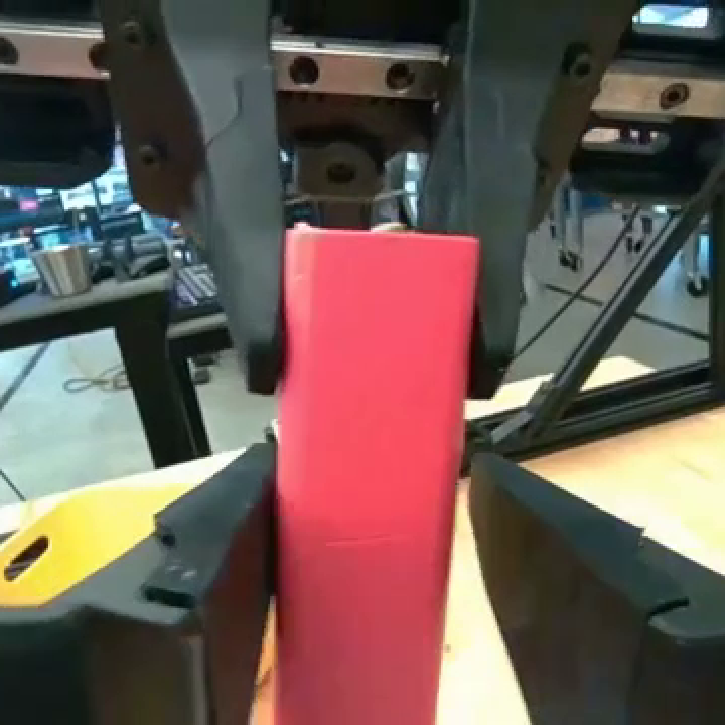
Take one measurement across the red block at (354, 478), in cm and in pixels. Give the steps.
True size ≈ 2.5 cm
Edges: (279, 475), (454, 483)
Size in the image = √((454 - 279)² + (483 - 475)²) = 175 px
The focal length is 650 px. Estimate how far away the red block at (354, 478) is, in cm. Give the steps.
Distance from the camera = focal length × true size / size in the image = 650 × 2.5 / 175 = 9.3 cm
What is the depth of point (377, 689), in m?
0.099
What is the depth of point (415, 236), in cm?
8.8
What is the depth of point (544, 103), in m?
0.121
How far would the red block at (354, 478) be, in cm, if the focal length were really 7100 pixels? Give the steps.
Distance from the camera = focal length × true size / size in the image = 7100 × 2.5 / 175 = 101.4 cm
